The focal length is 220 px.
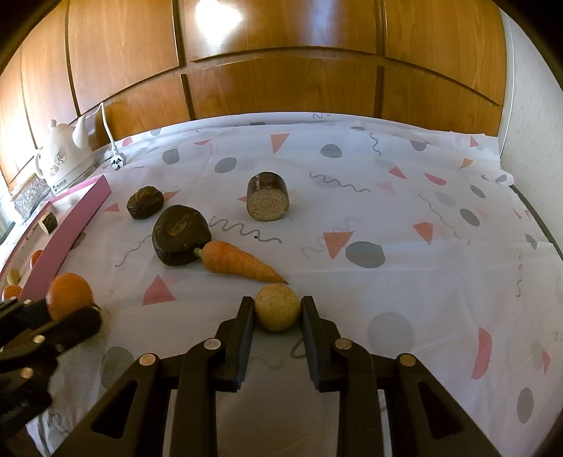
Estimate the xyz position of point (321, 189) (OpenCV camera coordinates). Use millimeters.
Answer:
(46, -56, 210)

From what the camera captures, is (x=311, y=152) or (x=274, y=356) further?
(x=311, y=152)

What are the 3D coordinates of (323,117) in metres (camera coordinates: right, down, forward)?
(0.088, -0.236, 0.346)

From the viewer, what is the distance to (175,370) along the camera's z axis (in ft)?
0.213

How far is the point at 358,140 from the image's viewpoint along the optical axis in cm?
25.5

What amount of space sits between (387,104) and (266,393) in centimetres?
48.2

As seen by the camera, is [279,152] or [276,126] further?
[276,126]

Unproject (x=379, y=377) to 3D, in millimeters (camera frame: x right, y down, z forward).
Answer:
(37, 48, 61)

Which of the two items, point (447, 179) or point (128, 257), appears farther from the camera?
point (447, 179)

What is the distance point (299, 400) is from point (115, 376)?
109 millimetres

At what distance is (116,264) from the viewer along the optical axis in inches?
5.90

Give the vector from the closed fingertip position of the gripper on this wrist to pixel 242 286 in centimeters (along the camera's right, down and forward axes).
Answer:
(-2.2, -1.0, 0.6)

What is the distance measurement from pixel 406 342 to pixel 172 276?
158 mm

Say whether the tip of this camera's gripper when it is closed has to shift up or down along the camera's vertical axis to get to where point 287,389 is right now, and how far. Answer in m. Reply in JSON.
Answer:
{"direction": "down", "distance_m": 0.035}

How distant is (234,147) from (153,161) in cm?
13.4

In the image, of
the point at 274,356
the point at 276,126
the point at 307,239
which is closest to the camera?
the point at 274,356

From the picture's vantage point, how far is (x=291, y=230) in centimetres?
17.0

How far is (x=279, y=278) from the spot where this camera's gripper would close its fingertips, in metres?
0.016

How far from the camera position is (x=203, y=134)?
0.348 meters

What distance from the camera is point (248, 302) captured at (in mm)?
110

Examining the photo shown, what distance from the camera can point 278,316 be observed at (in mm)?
105

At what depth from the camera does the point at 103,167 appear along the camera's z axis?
1.173 feet

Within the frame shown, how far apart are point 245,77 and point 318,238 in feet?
1.201

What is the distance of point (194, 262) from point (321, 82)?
0.388 metres

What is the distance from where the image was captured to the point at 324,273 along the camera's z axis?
0.139m

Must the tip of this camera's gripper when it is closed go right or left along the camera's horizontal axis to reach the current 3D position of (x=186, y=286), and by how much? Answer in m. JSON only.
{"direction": "left", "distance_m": 0.062}

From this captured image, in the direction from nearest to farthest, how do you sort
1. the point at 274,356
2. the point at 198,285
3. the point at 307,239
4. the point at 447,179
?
the point at 274,356 → the point at 198,285 → the point at 307,239 → the point at 447,179
